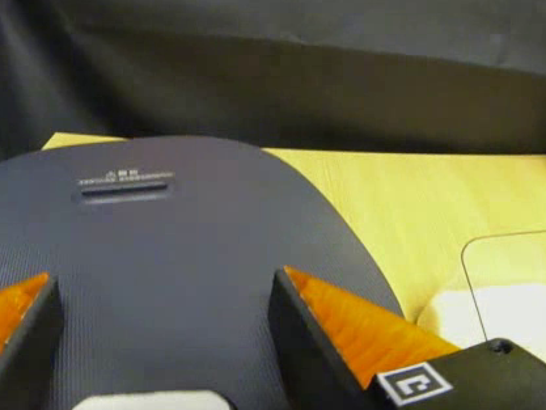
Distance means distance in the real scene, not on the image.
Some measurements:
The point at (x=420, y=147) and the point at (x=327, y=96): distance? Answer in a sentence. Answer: The point at (x=420, y=147) and the point at (x=327, y=96) sit about 19.0 cm from each other.
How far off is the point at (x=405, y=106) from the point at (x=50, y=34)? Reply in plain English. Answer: Straight-line distance, the point at (x=50, y=34) to the point at (x=405, y=106): 54.3 cm.
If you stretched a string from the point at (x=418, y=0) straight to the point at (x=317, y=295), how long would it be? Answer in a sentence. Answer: The 3D distance between the point at (x=418, y=0) and the point at (x=317, y=295) comes to 46.4 cm.
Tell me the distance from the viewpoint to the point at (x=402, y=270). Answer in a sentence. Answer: The photo places the point at (x=402, y=270) at a depth of 42.2 cm.
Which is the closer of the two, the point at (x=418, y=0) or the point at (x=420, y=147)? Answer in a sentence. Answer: Between the point at (x=418, y=0) and the point at (x=420, y=147), the lens is nearest to the point at (x=418, y=0).
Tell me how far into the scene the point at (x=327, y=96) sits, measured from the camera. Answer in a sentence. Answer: The camera sees the point at (x=327, y=96) at a depth of 55.7 cm.
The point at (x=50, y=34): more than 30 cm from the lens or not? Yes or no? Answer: Yes
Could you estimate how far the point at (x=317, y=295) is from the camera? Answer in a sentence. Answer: The photo places the point at (x=317, y=295) at a depth of 14.5 cm.
